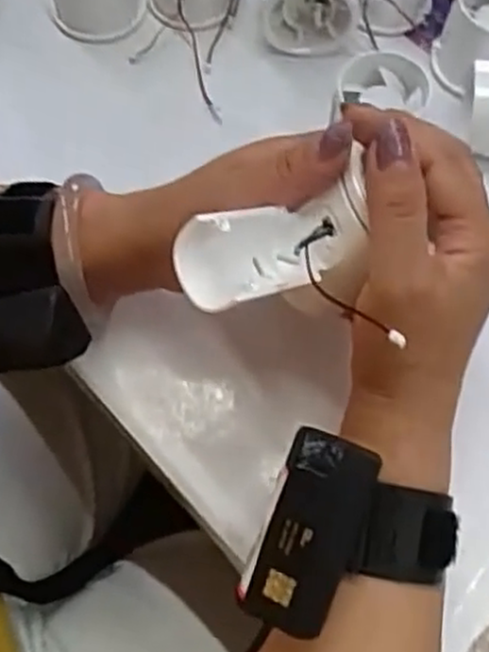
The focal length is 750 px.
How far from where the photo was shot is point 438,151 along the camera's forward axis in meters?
0.298

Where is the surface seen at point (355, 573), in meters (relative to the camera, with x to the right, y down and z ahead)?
(0.043, 0.095, 0.285)

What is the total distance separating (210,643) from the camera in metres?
0.453

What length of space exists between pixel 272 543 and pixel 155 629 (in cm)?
24.1

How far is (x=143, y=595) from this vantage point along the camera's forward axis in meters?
0.484

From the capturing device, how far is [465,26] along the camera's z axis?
1.415ft

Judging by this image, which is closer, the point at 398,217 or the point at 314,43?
the point at 398,217

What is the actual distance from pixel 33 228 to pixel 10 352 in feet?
0.185

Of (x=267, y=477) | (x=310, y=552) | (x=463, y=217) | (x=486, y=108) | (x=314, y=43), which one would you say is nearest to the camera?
(x=310, y=552)

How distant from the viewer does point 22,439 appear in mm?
530

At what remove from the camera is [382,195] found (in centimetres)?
27.2

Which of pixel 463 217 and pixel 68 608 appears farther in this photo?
pixel 68 608

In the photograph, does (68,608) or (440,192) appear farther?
(68,608)

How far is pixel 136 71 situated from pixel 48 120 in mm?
62

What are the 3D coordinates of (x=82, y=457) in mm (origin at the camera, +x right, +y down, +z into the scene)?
(-116, 94, 541)

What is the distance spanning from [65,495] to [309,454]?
325mm

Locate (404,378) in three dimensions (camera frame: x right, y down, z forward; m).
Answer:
(0.063, 0.021, 0.292)

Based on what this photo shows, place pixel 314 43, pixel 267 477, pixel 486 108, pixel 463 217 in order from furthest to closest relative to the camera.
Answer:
pixel 314 43
pixel 486 108
pixel 267 477
pixel 463 217

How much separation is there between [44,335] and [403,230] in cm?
15.7

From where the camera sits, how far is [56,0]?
0.459 metres

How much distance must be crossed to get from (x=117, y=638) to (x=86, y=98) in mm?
334

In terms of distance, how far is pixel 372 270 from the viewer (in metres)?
0.280

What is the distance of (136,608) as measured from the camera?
0.479 meters
